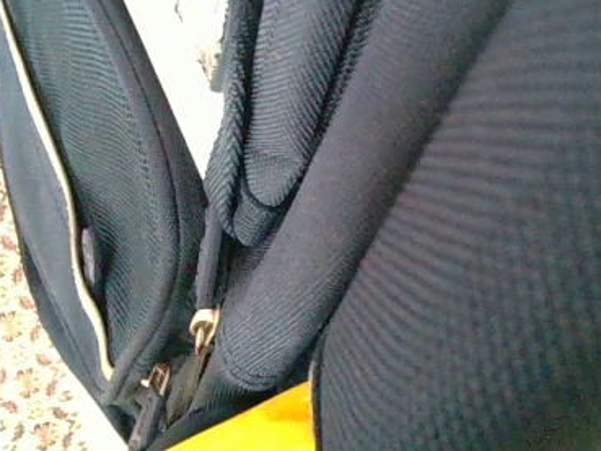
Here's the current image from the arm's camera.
- How far away does the point at <251, 433> sit from the point where this was shot? Tell me briefly.
- Depth: 0.077 m.
- depth check: the point at <4, 342> beyond the point at <261, 414>? Yes or no?
- yes
- Taking depth into account, what's the distance between the point at <28, 386> and the point at <261, 414>? Tell me briefly.
- Looks like 0.623 m.
- Give me the depth of the point at <28, 386>. Tell me briefly.
- Maybe 0.638 m.
- How far is the point at <4, 342> to the point at <251, 433>? Tell me briefly.
- 0.608 m or so.
